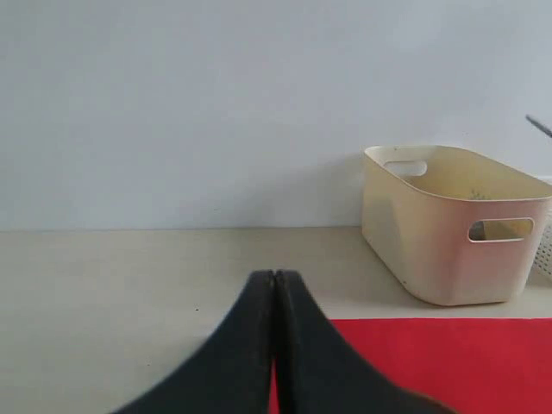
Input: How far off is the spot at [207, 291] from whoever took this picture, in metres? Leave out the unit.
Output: 0.531
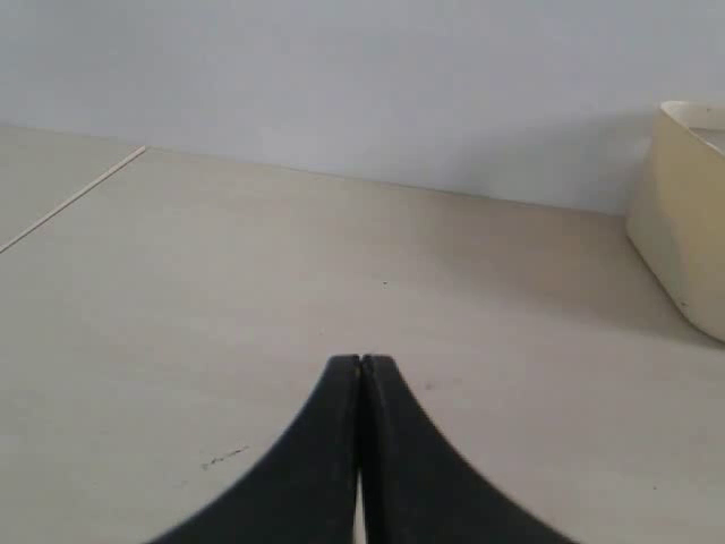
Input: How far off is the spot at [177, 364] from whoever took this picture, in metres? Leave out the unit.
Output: 0.389
